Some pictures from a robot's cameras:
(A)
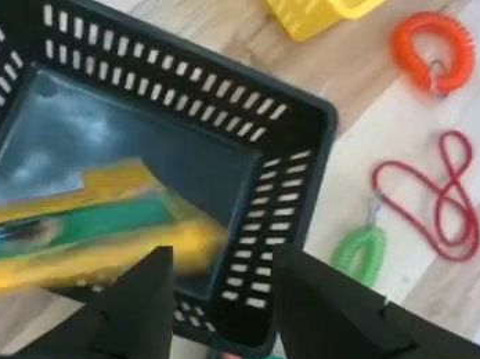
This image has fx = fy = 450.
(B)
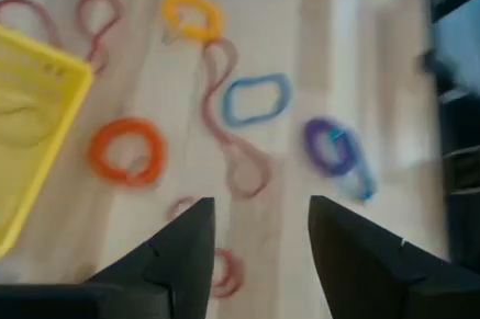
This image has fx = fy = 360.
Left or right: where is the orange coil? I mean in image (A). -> right
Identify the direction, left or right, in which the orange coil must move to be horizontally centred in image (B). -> right
